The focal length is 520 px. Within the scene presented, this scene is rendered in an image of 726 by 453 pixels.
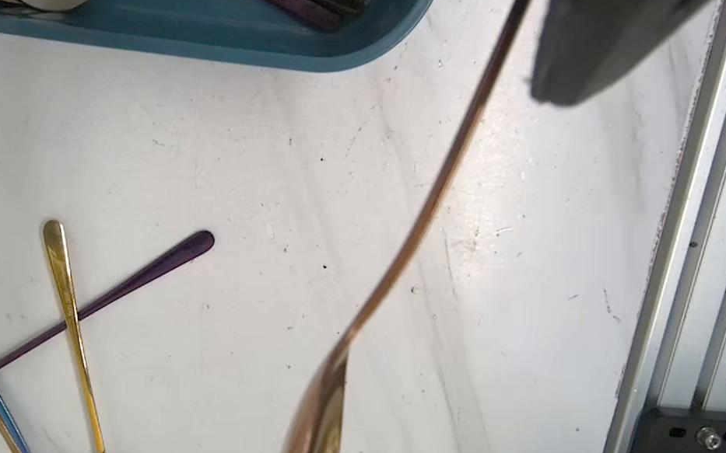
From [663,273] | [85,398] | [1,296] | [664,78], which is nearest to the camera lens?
[1,296]

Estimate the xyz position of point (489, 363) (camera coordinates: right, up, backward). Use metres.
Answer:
(0.073, -0.077, -0.347)

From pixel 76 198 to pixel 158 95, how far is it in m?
0.070

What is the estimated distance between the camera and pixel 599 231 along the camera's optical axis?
0.337 meters

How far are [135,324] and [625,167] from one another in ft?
0.951

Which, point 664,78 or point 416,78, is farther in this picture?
point 664,78

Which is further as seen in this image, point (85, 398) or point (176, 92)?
point (85, 398)

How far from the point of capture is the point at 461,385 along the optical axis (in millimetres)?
347

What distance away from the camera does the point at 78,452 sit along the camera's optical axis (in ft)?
0.991

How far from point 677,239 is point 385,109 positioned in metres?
0.191

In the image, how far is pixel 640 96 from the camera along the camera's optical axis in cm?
31.8

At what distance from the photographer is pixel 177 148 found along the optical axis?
0.264m

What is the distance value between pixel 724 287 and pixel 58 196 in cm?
39.3

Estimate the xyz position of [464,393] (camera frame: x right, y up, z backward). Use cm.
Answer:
(5.8, -9.6, -34.9)

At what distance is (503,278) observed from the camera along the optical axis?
332mm

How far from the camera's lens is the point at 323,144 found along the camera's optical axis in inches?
11.10

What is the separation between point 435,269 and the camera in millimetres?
320

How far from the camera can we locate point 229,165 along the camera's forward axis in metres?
0.273

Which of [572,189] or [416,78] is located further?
[572,189]

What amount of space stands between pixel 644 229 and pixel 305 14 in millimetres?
230

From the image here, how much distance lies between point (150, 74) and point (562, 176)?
23.2 centimetres

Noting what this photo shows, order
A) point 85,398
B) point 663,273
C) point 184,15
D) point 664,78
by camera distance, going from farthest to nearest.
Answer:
point 663,273
point 664,78
point 85,398
point 184,15

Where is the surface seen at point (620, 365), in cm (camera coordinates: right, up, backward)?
(15.4, -7.9, -36.7)
